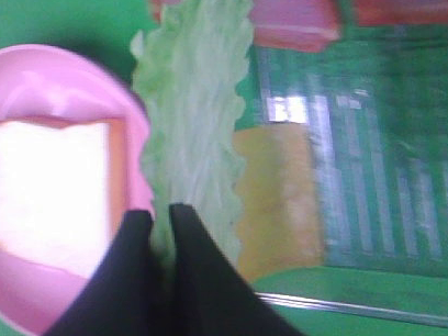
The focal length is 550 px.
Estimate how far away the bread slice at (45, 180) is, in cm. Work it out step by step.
Real size ≈ 10.0 cm
Opposite edges: (45, 120), (45, 264)
Size in the image = 264 − 120 = 144 px
Distance from the camera = focal length × real size / size in the image = 550 × 10.0 / 144 = 38.2 cm
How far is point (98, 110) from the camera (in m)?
0.379
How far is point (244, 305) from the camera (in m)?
0.079
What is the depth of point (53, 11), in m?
0.401
